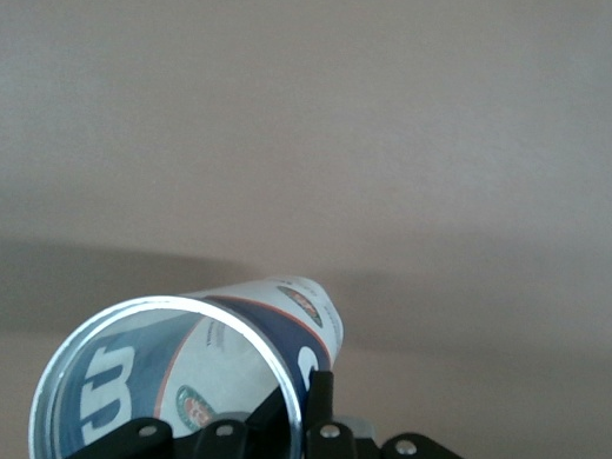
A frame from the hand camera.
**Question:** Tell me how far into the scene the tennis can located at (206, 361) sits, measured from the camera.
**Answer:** 21.5 centimeters

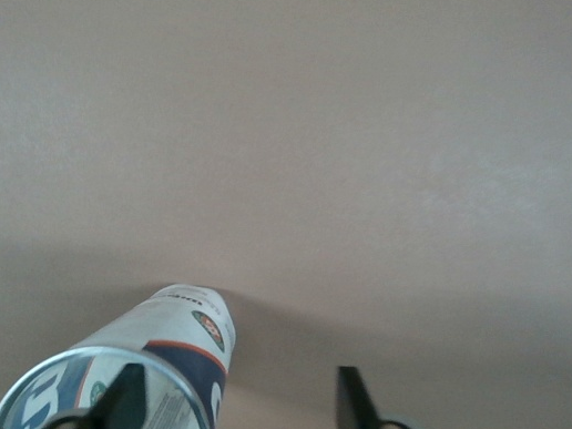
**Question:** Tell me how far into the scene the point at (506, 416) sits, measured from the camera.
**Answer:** 36.1 centimeters

